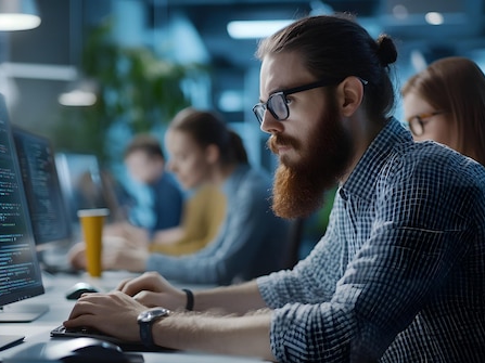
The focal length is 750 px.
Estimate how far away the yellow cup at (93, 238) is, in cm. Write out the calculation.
Edges: (93, 209), (93, 276)
True span ≈ 22.4 cm
Apparent span = 276 - 209 = 67 px
Depth = focal length × true span / apparent span = 750 × 22.4 / 67 = 250.7 cm
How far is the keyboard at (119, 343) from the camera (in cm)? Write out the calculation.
Edges: (51, 330), (174, 351)
True span ≈ 21.4 cm
Apparent span = √((174 - 51)² + (351 - 330)²) = 125 px
Depth = focal length × true span / apparent span = 750 × 21.4 / 125 = 128.4 cm
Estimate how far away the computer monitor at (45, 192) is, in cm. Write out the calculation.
Edges: (22, 128), (46, 244)
True span ≈ 35.8 cm
Apparent span = √((46 - 22)² + (244 - 128)²) = 118 px
Depth = focal length × true span / apparent span = 750 × 35.8 / 118 = 227.5 cm
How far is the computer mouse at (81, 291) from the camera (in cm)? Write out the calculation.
Edges: (65, 298), (95, 287)
True span ≈ 8.0 cm
Apparent span = √((95 - 65)² + (298 - 287)²) = 32 px
Depth = focal length × true span / apparent span = 750 × 8.0 / 32 = 187.5 cm
